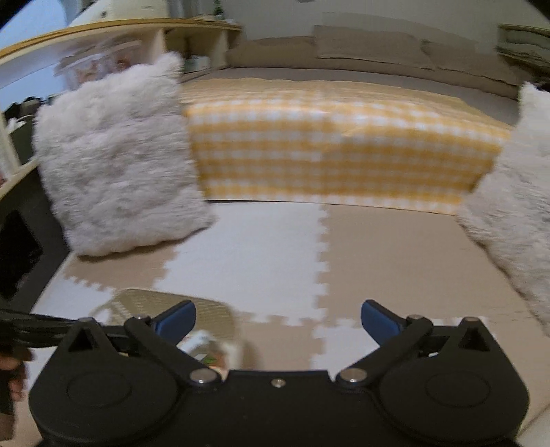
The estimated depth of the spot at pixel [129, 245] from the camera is 18.0 inches.
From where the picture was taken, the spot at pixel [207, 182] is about 22.4 inches away.
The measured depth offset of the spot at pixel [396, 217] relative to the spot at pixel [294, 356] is 7.8 inches.
